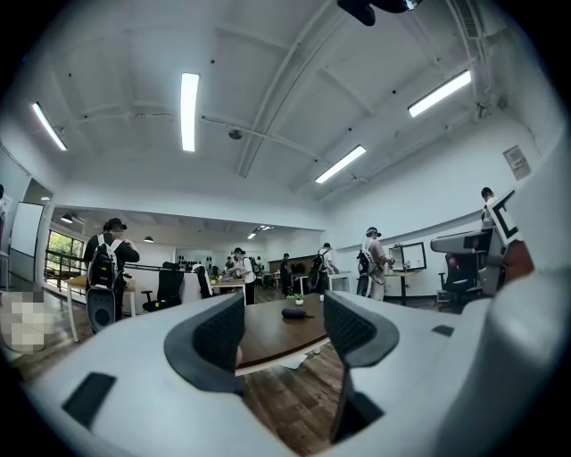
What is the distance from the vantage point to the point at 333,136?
2337mm

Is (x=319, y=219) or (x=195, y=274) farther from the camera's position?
(x=319, y=219)

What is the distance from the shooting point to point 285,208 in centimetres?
378.8

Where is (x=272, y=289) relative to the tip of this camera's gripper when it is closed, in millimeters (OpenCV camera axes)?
(-531, 2770, 5674)

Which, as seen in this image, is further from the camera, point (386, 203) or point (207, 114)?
point (386, 203)

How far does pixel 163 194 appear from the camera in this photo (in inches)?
91.92

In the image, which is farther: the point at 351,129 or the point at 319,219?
the point at 319,219

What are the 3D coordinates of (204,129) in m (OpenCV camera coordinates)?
(-1.571, -1.938, 2.099)

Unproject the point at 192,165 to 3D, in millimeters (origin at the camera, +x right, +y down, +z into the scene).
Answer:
(-2242, -1516, 2757)

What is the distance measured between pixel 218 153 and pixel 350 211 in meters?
3.82

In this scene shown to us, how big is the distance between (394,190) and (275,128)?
2.97 meters

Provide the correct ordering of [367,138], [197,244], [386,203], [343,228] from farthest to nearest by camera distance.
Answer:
[197,244] > [343,228] > [386,203] > [367,138]

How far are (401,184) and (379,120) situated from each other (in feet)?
5.01

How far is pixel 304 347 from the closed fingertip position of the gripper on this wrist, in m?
0.62

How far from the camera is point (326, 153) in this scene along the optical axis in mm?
2807

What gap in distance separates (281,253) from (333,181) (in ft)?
12.89

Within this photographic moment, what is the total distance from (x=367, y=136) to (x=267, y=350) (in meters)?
3.45

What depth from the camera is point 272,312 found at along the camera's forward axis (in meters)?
0.90

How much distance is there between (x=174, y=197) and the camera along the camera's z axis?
244.6 centimetres

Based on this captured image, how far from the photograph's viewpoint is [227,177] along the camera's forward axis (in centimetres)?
316.2

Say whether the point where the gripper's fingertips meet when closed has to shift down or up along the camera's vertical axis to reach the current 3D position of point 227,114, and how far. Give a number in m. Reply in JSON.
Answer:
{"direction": "up", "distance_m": 2.071}

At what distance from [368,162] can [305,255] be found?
3974 mm

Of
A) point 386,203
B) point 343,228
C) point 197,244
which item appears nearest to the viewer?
point 386,203

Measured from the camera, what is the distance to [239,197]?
3203mm

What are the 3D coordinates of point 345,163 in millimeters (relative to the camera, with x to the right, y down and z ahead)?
(1159, -1202, 2275)

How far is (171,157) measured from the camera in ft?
8.26

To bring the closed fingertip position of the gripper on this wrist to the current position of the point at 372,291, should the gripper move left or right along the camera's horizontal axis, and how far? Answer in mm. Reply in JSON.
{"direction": "right", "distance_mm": 1468}
